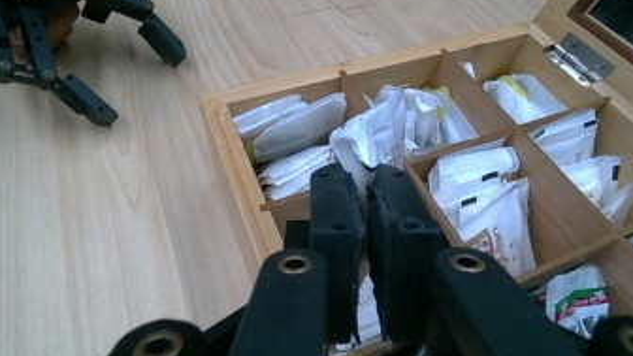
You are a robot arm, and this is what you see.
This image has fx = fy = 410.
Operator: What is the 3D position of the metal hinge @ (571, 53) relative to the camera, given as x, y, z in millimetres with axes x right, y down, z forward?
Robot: (159, -73, 261)
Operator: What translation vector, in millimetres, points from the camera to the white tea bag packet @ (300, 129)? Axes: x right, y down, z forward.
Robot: (-13, -21, 226)
